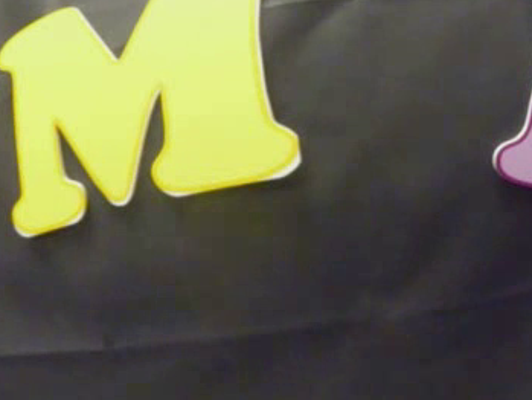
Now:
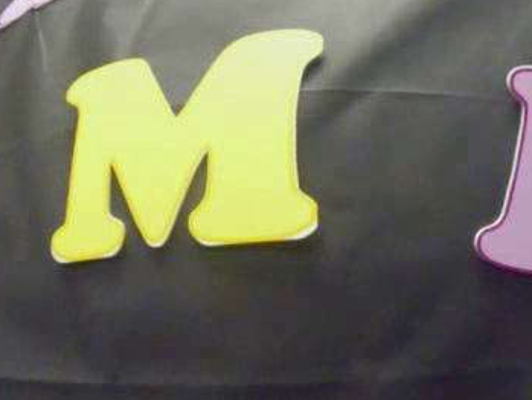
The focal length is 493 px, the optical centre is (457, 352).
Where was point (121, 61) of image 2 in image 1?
[51, 14]
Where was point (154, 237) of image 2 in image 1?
[118, 195]
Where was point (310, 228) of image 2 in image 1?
[293, 163]
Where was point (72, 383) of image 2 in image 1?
[69, 355]
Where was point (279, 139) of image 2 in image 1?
[243, 67]
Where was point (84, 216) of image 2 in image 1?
[39, 183]
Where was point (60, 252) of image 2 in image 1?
[23, 226]
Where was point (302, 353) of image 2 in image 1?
[304, 296]
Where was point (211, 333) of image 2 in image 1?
[200, 285]
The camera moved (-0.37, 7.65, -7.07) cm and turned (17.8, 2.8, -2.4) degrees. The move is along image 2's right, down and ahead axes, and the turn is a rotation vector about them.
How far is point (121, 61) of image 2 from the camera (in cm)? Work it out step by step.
Same point in image 1: (51, 14)
Lens distortion: too large to triangulate
Estimated depth ≈ 41.6 cm
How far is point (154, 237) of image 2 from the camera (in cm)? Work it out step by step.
Same point in image 1: (118, 195)
Lens distortion: too large to triangulate
Estimated depth ≈ 48.2 cm
